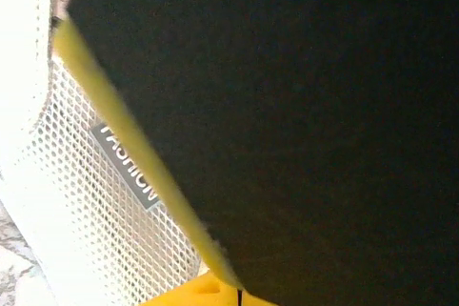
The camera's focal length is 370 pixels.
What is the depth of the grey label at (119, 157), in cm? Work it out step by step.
True size ≈ 2.6 cm
Edge pixels: (96, 124), (152, 205)
Apparent size = √((152 - 96)² + (205 - 124)²) = 98 px
Distance from the camera = focal length · true size / apparent size = 370 · 2.6 / 98 = 9.8 cm
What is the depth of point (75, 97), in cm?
9.9
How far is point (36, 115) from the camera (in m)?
0.097
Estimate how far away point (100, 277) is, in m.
0.105
